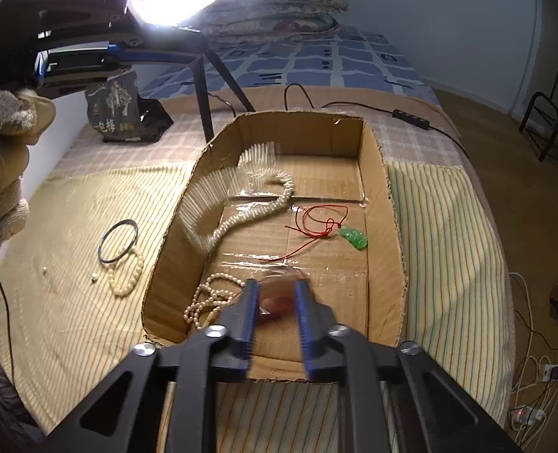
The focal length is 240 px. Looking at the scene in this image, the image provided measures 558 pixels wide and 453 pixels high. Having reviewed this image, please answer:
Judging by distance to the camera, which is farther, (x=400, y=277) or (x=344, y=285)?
(x=344, y=285)

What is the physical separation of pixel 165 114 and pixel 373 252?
0.435 meters

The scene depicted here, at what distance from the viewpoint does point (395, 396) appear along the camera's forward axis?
56 millimetres

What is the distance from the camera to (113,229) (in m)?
0.273

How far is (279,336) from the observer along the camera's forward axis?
0.177 m

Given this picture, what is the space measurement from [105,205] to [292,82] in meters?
0.484

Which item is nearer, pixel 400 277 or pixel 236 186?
pixel 400 277

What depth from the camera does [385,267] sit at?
16.6 centimetres

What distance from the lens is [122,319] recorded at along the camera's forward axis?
0.660ft

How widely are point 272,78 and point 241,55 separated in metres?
0.341

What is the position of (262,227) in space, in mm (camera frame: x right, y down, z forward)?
(-17, 1, 240)

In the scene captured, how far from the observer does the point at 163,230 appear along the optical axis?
10.24 inches

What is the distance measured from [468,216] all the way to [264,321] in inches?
10.01

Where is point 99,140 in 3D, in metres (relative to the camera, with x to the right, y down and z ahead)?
(-0.462, -0.220, 0.452)

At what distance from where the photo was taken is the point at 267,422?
14.1cm

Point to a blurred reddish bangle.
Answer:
(277, 296)

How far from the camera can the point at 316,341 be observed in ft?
0.239

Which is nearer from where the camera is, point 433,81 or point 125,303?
point 125,303
